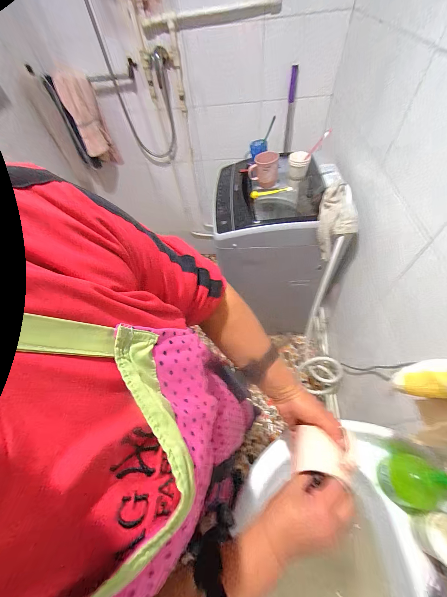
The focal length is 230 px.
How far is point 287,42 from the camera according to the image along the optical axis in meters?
0.913

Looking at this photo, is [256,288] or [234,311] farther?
[256,288]

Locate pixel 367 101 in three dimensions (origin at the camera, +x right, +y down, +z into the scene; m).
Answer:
(0.636, -0.867, 1.012)

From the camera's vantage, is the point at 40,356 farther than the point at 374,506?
No

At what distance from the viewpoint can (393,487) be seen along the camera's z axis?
1.477ft

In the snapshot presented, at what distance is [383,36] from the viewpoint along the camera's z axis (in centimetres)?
83.3

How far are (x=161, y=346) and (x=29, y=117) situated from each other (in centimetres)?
152.0

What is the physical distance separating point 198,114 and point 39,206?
1.208 m

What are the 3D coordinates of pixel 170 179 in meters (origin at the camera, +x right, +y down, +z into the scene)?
(-0.310, -0.703, 1.354)

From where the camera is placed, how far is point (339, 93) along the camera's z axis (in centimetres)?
101.6

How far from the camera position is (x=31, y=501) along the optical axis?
136 millimetres

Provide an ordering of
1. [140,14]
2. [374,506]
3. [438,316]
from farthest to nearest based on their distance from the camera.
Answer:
1. [140,14]
2. [438,316]
3. [374,506]

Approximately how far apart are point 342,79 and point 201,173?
0.757 meters

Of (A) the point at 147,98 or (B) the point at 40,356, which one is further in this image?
(A) the point at 147,98

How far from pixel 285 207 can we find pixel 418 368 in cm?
95.5

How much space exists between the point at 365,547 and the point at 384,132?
1.454m

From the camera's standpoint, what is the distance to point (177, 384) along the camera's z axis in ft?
0.741

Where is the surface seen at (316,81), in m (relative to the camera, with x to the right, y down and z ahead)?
(0.417, -0.975, 1.032)

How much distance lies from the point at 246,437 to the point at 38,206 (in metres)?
1.339

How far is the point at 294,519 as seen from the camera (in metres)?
0.288

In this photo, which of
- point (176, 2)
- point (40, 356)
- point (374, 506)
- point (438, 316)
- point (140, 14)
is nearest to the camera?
point (40, 356)

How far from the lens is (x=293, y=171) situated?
2.721ft

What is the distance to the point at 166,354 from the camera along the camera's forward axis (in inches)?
8.81
